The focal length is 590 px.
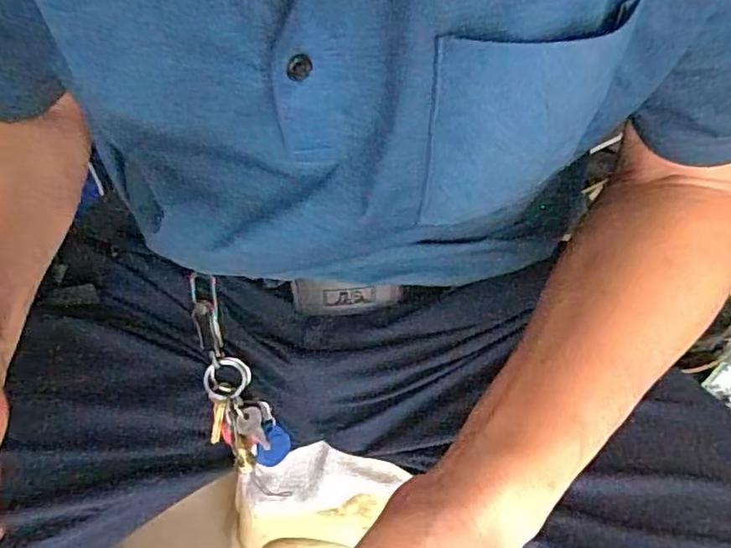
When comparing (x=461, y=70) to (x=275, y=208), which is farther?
(x=275, y=208)

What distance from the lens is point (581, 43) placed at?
21.6 centimetres

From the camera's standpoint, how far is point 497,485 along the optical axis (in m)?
0.239

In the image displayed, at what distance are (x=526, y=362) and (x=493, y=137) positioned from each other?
0.383 ft

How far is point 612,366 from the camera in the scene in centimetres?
27.2

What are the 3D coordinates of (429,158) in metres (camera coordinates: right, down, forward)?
(0.027, -0.048, 0.247)

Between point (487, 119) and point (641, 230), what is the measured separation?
0.129 m

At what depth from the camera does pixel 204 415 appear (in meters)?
0.440

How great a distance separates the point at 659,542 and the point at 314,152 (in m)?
0.278

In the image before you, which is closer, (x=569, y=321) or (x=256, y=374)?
(x=569, y=321)

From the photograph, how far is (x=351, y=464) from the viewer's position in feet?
1.655

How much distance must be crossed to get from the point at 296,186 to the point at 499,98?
10.4 cm

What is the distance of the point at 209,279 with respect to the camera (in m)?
0.424

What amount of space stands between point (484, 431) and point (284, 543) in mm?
464

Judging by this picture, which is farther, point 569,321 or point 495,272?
point 495,272

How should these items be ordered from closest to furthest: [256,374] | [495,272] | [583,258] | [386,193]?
[386,193]
[583,258]
[495,272]
[256,374]

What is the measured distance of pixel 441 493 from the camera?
0.240 meters

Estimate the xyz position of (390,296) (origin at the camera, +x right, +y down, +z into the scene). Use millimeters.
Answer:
(17, 15, 397)

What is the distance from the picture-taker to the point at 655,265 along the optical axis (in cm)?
29.7

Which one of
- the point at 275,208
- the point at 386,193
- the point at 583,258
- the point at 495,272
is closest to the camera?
the point at 386,193

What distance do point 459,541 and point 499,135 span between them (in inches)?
6.31

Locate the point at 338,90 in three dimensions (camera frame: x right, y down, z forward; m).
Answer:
(-0.012, -0.079, 0.253)

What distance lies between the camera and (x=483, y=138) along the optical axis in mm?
241
